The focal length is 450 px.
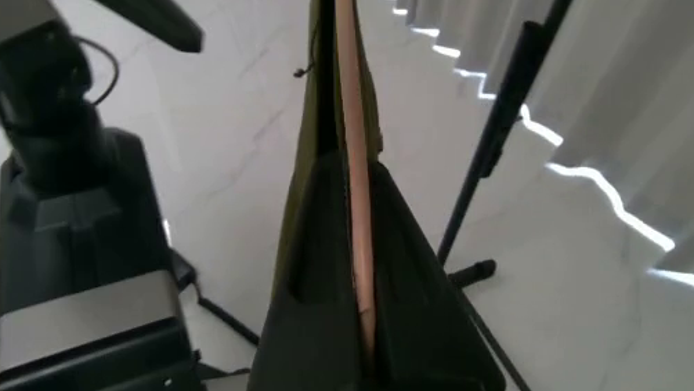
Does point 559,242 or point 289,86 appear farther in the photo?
point 289,86

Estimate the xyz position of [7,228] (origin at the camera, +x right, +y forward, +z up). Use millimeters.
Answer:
(-341, 421, -34)

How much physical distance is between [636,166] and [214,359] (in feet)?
4.11

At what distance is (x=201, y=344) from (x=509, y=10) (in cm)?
142.3

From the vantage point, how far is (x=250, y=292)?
45.62 inches

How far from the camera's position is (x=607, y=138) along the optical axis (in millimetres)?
1371

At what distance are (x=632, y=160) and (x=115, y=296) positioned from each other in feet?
4.61

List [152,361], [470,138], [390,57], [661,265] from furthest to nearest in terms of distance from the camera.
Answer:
[390,57] → [470,138] → [661,265] → [152,361]

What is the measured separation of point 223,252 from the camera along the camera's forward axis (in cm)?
122.4

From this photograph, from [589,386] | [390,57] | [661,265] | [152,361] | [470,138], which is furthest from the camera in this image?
[390,57]

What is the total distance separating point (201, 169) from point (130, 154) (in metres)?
0.94

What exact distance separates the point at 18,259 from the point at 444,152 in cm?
131.0

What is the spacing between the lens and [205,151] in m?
1.46

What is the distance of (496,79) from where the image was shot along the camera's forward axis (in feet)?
5.48

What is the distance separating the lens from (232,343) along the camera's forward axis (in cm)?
107.0

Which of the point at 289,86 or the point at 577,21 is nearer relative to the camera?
the point at 577,21

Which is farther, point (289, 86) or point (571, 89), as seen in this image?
point (289, 86)

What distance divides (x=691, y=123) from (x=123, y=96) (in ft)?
5.71

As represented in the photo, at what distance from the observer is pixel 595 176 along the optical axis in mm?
1465

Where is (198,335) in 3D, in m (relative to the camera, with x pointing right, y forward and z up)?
(-0.362, 1.076, -0.340)

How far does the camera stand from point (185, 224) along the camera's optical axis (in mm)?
1273

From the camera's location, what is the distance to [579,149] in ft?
4.71

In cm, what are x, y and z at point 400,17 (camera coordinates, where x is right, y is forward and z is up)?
(24.5, 207.2, 82.8)
